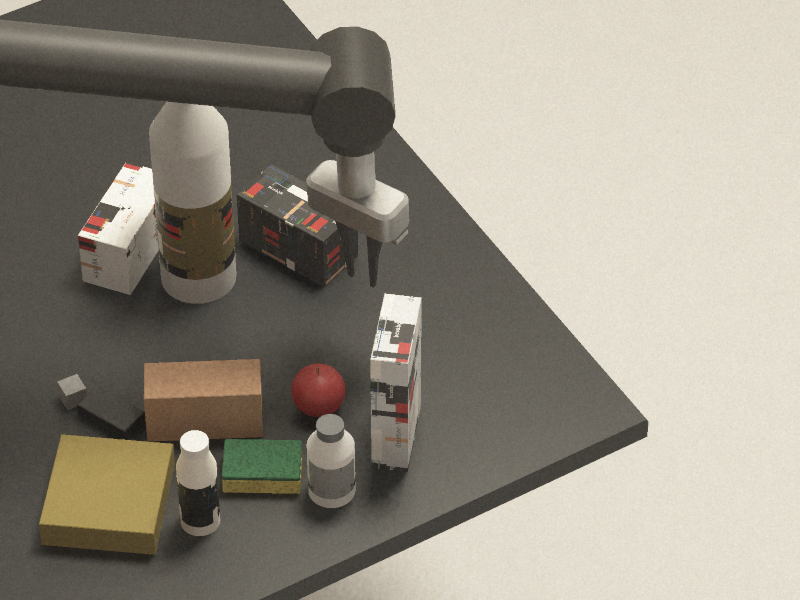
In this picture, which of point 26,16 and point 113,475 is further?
point 26,16

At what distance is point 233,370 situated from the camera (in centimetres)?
336.4

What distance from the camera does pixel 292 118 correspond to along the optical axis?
374.8 centimetres

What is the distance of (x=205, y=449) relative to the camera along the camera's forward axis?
321.0 centimetres

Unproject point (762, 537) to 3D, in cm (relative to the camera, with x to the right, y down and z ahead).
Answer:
(50.3, 32.9, 423.2)

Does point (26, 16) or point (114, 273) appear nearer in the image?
point (114, 273)

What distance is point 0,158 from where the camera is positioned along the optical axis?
12.139 feet

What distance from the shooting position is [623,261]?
15.091 ft

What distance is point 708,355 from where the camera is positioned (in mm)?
4467

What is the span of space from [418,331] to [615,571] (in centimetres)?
99.0

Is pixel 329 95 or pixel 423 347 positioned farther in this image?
pixel 423 347

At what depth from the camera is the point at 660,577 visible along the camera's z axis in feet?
13.72

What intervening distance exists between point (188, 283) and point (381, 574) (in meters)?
0.81

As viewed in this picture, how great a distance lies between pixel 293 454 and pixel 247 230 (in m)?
0.35

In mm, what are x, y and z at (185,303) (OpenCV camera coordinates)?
(-248, 4, 3533)

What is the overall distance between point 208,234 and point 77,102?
1.311 ft

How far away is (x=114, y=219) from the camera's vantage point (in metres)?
3.52

